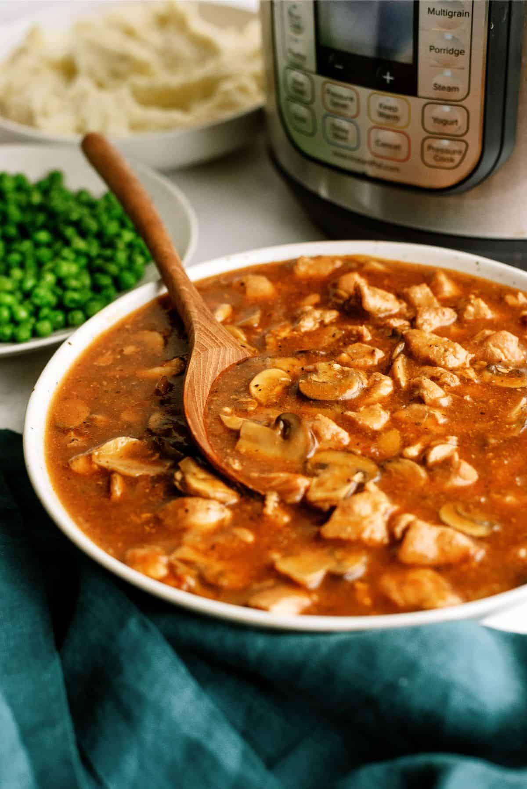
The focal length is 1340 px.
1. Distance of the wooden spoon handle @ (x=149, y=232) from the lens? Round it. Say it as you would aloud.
Seventy centimetres
